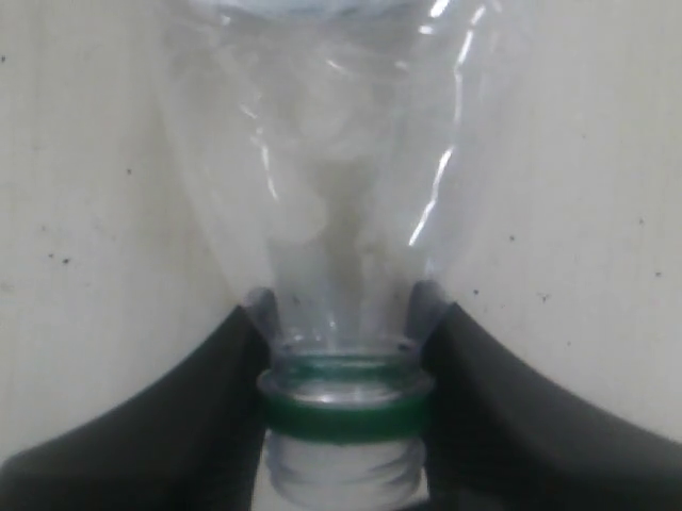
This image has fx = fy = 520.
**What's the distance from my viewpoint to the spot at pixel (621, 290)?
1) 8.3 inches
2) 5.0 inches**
2

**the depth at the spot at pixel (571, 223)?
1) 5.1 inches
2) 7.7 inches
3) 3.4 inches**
1

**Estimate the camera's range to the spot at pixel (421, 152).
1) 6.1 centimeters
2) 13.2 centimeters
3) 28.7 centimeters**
2

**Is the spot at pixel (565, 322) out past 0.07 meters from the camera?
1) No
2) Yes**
2

